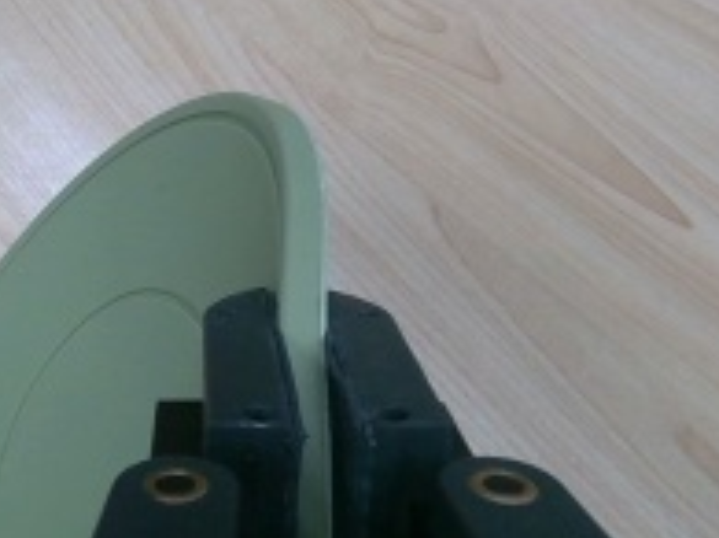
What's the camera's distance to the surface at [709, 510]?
Estimated at 8.8 in.
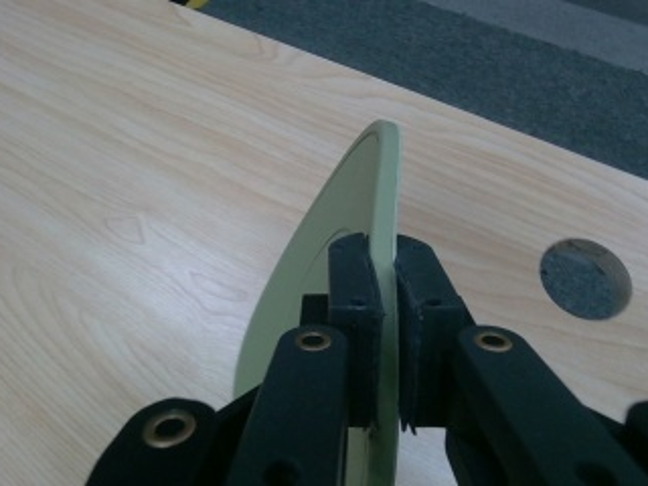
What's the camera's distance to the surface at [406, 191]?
Estimated at 10.7 in.
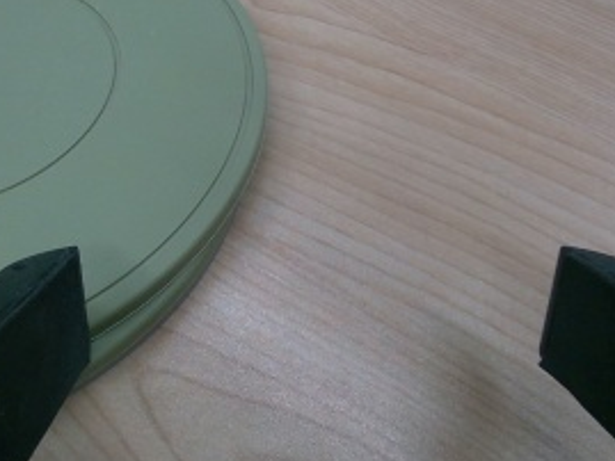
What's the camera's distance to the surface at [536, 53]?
Estimated at 6.7 in.
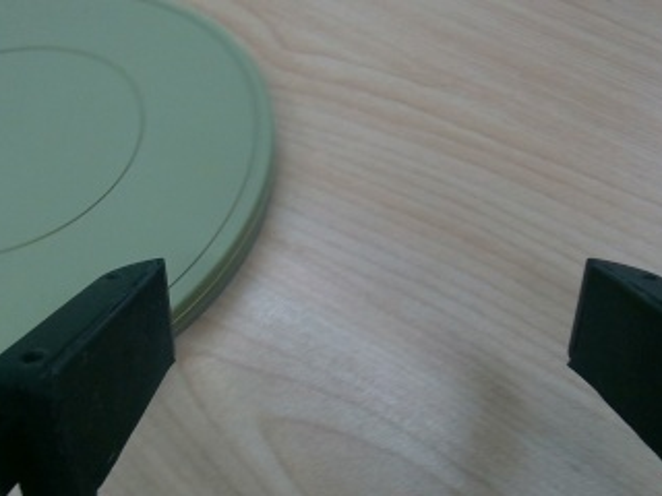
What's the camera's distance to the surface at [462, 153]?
Estimated at 6.2 in.
